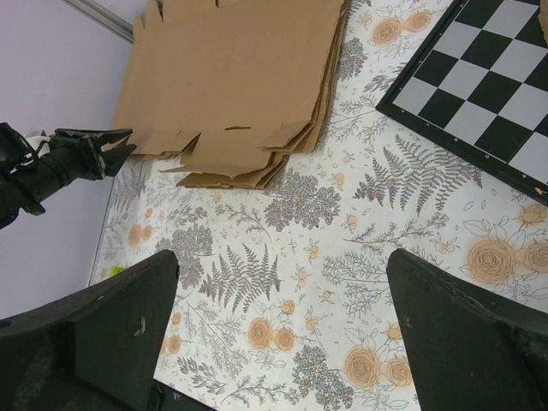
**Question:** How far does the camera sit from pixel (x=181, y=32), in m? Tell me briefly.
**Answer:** I'd estimate 0.758 m.

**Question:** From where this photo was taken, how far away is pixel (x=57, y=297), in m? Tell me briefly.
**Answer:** The depth is 0.826 m.

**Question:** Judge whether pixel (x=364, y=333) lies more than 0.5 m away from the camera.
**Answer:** no

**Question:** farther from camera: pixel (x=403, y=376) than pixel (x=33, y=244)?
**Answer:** no

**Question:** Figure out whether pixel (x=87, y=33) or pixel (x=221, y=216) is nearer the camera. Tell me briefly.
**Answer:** Should be pixel (x=221, y=216).

